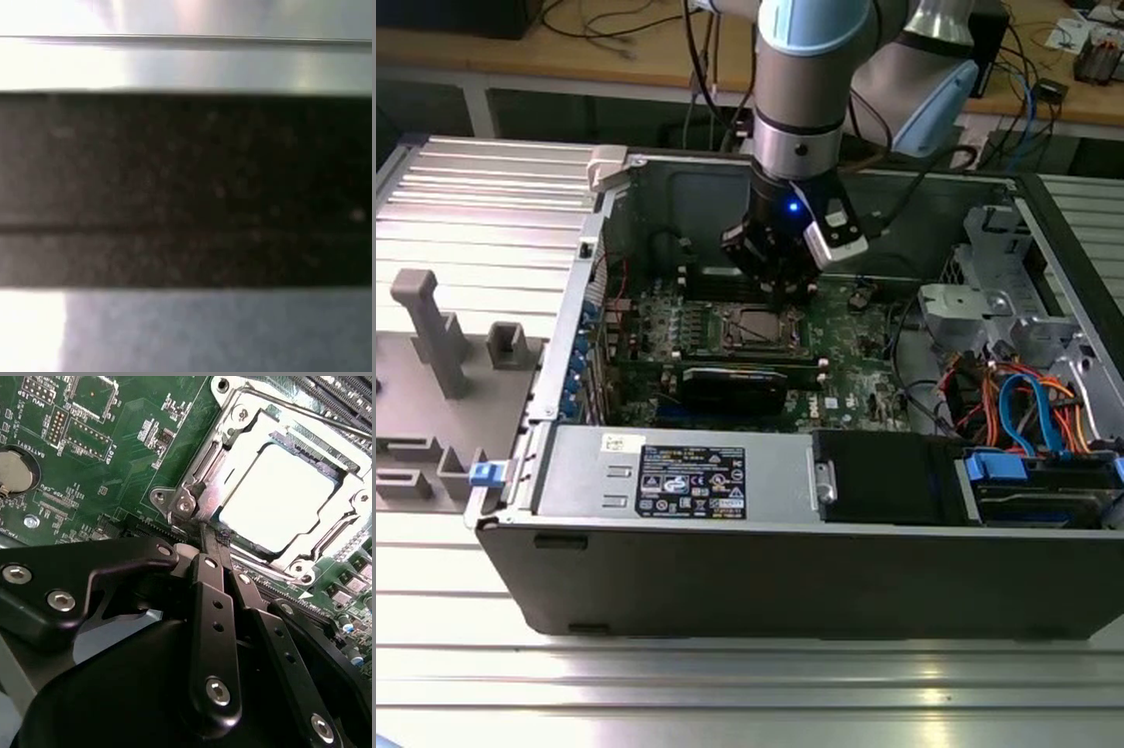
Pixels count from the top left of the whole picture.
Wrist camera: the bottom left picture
Q1. How far are the cpu cover seen at [247, 437] and the thin locking lever seen at [342, 424] from each other?
a. 0.04 m
b. 0.07 m
c. 0.01 m
d. 0.02 m
A1. a

Q2. Which is closest to the camera between the cpu cover seen at [247, 437] and the point at [277, 584]?
a. the cpu cover seen at [247, 437]
b. the point at [277, 584]
A2. a

Q3. I want to know how far the thin locking lever seen at [342, 424] is from the camera.
a. 0.23 m
b. 0.43 m
c. 0.13 m
A3. c

Q4. How far does the camera sit from the coin battery seen at [13, 470]?
a. 0.14 m
b. 0.10 m
A4. a

Q5. Tell me which of the point at [145, 593] and the point at [333, 559] is more distant from the lens.
a. the point at [333, 559]
b. the point at [145, 593]
A5. a

Q6. Is it the point at [127, 683] or the point at [167, 406] that's closer to the camera?
a. the point at [167, 406]
b. the point at [127, 683]
A6. b

Q7. How far does the camera sit from the point at [222, 673]?
a. 0.11 m
b. 0.18 m
c. 0.07 m
A7. c

Q8. Depth to the point at [357, 392], please.
a. 0.25 m
b. 0.12 m
c. 0.06 m
A8. b

